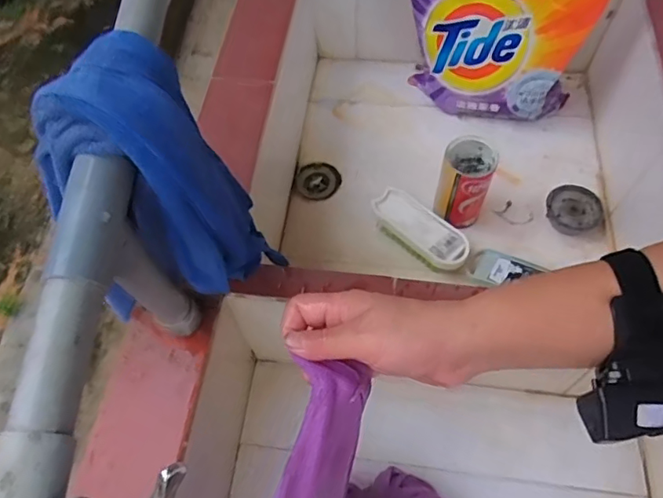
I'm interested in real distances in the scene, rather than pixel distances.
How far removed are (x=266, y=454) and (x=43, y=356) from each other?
37.7 centimetres

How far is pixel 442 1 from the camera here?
733 mm

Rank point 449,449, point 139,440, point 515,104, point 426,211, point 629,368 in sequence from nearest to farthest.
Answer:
point 629,368 < point 139,440 < point 449,449 < point 426,211 < point 515,104

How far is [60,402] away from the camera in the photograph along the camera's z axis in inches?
10.97

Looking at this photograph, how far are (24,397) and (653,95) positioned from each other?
0.773 metres

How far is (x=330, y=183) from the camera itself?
80.2 centimetres

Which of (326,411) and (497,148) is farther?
(497,148)

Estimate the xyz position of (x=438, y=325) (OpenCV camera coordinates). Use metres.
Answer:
(0.064, 0.046, 0.323)

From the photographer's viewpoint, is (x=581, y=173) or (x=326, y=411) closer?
(x=326, y=411)

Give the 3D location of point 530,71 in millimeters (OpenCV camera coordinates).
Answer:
(281, -251, 762)

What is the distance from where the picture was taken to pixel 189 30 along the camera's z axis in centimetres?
195.7

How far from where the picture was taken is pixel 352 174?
800 millimetres

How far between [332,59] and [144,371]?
64.7 centimetres

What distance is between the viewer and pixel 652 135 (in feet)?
2.349

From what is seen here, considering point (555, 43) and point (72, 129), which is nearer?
point (72, 129)

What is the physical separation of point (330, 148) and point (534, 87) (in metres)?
0.308

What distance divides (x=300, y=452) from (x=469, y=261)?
42.4 centimetres

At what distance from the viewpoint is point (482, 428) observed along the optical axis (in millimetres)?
607

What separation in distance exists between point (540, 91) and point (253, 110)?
0.425 m

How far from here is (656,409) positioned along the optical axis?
311mm

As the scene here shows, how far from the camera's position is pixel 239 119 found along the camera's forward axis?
61.0cm

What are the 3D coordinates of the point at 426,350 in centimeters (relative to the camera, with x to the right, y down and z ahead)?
(5.7, 6.1, 32.2)

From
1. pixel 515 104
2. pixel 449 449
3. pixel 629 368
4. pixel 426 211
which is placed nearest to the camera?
pixel 629 368
